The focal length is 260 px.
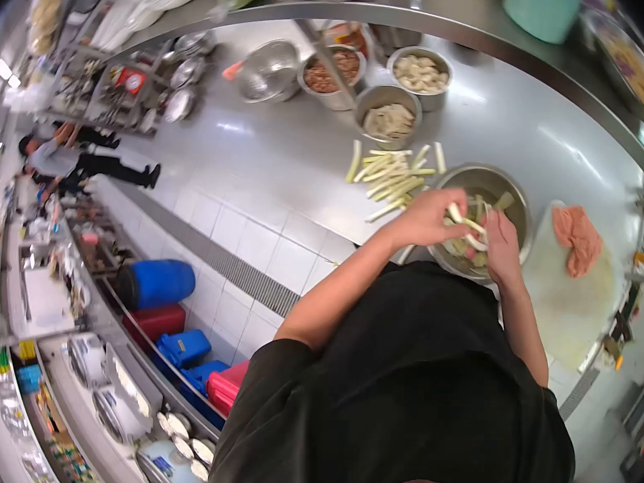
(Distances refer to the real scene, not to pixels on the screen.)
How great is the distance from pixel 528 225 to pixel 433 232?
11.37 inches

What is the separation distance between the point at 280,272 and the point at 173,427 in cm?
123.0

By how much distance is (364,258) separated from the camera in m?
0.39

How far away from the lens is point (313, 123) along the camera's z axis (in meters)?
0.79

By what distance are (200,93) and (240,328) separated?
5.421 ft

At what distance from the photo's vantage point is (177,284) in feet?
6.11

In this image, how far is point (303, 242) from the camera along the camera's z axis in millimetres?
1679

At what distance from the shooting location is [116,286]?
1506mm

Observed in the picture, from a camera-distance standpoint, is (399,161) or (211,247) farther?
(211,247)

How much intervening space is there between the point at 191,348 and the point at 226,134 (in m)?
1.77

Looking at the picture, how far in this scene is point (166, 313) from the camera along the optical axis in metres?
1.71

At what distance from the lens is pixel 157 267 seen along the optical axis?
1663mm

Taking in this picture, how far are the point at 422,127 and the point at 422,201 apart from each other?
0.33 metres

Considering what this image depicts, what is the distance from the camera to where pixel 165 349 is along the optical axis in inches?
61.96

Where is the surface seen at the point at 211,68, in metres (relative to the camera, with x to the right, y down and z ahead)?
(-0.478, -0.778, 0.876)

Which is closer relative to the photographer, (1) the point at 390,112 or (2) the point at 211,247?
(1) the point at 390,112

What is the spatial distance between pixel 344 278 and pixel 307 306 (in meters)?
0.07

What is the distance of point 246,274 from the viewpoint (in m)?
1.83

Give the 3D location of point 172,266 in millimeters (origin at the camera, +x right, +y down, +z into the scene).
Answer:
(-1220, 192, 1835)

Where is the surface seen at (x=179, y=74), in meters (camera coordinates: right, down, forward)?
(-0.643, -0.778, 0.859)
